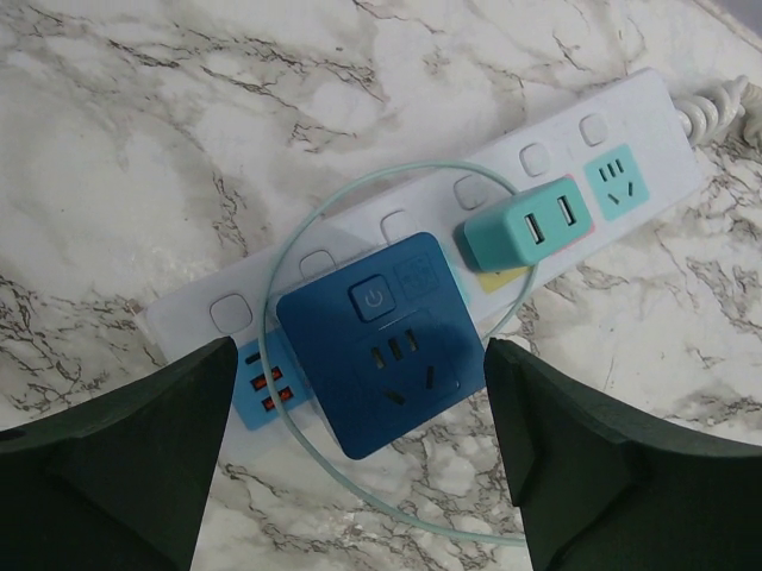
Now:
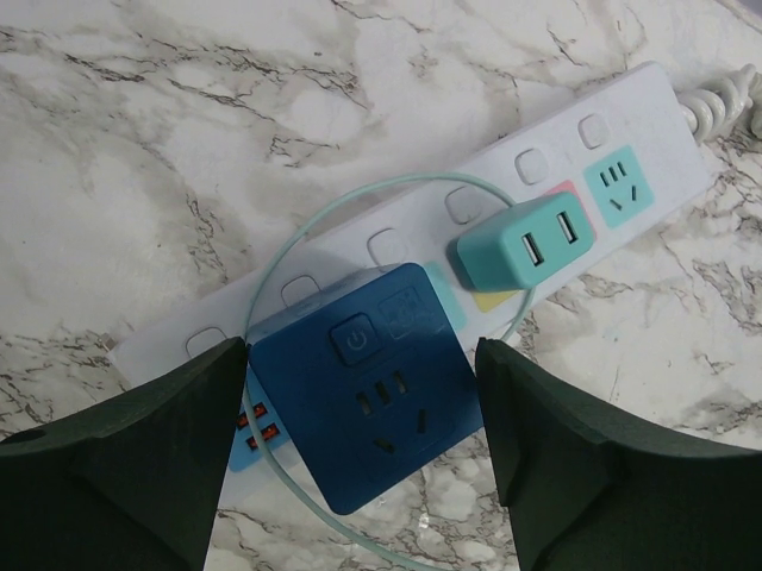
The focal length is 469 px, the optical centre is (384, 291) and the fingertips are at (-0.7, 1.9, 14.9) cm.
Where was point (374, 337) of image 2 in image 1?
[389, 296]
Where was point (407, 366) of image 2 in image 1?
[419, 326]
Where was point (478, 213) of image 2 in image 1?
[483, 200]
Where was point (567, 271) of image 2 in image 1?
[566, 256]
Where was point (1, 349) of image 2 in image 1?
[37, 308]
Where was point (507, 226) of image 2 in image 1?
[511, 207]
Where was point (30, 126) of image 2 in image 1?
[73, 104]
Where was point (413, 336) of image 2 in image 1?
[425, 299]
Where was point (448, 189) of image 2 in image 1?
[456, 177]
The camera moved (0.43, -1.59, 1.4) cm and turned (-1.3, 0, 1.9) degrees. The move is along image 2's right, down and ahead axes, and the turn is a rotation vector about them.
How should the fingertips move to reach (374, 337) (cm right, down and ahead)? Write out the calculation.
Same point in image 1: (389, 296)
Lens distortion: small
Corrected for the turn = (389, 296) rotated by (1.3, 0, -1.9) degrees = (389, 285)
Shift in y = 285 − 337 = -52 px
Pixels from centre = 285 − 291 = -6 px
Depth = (focal length × move down − pixels from centre × move ahead) / shift = (469 × (-1.59) − (-6) × 1.4) / (-52) = (-745.71 − (-8.4)) / (-52) = -737.31 / (-52) = 14.2 cm
Right of the camera = (x − centre x) × depth / focal length = (374 − 384) × 14.2 / 469 = -0.3 cm
Down from the camera = (y − centre y) × depth / focal length = (337 − 291) × 14.2 / 469 = 1.4 cm
From the fingertips = (right, down, depth) − fingertips = (-0.3, 1.4, 14.2) − (-0.7, 1.9, 14.9) = (0.4, -0.5, -0.7) cm
If I closed now, would that point be between the fingertips? yes
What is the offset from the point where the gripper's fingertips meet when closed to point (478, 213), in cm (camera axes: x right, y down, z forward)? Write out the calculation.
Same point in image 1: (483, 200)
Lens distortion: small
Corrected for the turn = (483, 200) rotated by (1.3, 0, -1.9) degrees = (480, 186)
Shift in y = 186 − 213 = -27 px
Pixels from centre = 186 − 291 = -105 px
Depth = (focal length × move down − pixels from centre × move ahead) / shift = (469 × (-1.59) − (-105) × 1.4) / (-27) = (-745.71 − (-147)) / (-27) = -598.71 / (-27) = 22.2 cm
Right of the camera = (x − centre x) × depth / focal length = (478 − 384) × 22.2 / 469 = 4.4 cm
Down from the camera = (y − centre y) × depth / focal length = (213 − 291) × 22.2 / 469 = -3.7 cm
From the fingertips = (right, down, depth) − fingertips = (4.4, -3.7, 22.2) − (-0.7, 1.9, 14.9) = (5.1, -5.6, 7.3) cm
If I closed now, would that point be between the fingertips? no
